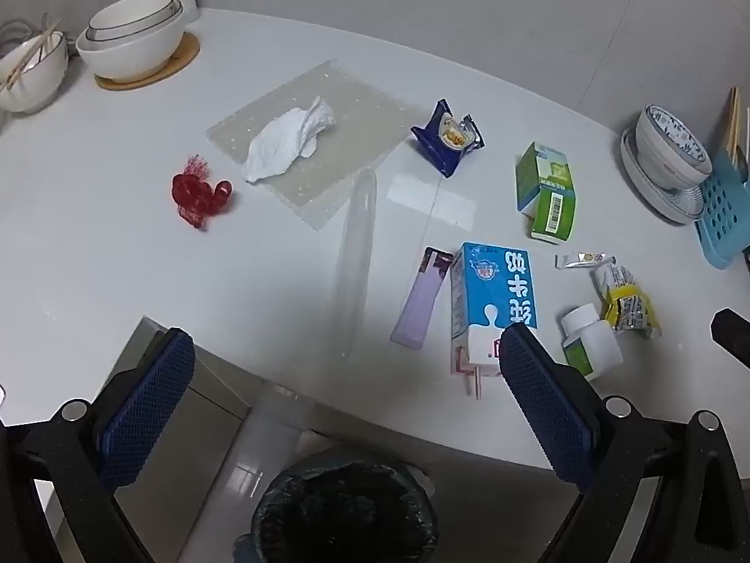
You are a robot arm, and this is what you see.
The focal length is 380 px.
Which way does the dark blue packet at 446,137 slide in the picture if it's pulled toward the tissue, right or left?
left
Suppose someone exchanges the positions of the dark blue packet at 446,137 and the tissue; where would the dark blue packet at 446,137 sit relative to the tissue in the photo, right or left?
left
